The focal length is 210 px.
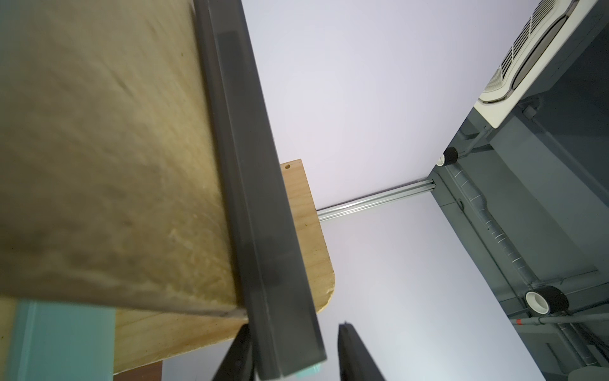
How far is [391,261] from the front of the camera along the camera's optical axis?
66.5 centimetres

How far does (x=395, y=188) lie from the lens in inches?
29.59

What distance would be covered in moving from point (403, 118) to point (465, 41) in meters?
0.15

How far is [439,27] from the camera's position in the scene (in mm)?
352

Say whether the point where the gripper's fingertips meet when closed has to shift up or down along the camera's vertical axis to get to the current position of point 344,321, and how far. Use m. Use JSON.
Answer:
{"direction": "down", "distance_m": 0.252}

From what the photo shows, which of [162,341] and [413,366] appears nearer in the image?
[162,341]

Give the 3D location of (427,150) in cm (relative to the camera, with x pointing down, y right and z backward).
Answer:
(-15.5, 35.7, -62.5)

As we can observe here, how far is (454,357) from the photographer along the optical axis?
54.7 centimetres

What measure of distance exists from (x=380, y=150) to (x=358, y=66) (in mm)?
242

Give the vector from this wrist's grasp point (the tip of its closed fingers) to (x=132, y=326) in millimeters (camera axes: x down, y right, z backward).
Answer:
(78, -199, -149)

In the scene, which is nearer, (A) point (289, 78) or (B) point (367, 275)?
(A) point (289, 78)

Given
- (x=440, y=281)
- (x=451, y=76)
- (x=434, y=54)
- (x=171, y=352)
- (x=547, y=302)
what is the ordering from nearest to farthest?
(x=171, y=352), (x=434, y=54), (x=451, y=76), (x=440, y=281), (x=547, y=302)

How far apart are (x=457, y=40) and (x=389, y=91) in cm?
12.8

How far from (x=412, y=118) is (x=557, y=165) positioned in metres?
1.77

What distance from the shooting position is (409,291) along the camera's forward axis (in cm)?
62.3

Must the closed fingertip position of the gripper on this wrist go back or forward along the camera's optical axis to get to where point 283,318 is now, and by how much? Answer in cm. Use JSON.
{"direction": "back", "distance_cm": 1.7}

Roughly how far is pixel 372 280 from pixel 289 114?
0.50 meters

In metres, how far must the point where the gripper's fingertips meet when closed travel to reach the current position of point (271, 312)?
0.03

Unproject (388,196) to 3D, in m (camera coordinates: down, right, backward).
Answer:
(-0.035, 0.288, -0.739)

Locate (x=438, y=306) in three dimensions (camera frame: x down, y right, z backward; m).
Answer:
(0.261, 0.374, -0.599)

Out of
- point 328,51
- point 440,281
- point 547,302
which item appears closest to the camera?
point 328,51

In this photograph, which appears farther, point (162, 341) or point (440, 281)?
point (440, 281)

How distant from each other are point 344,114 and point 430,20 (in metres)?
0.18

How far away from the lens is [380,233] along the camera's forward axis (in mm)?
704

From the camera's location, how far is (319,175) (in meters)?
0.59

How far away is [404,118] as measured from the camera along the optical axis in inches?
19.73

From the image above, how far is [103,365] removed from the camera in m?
0.21
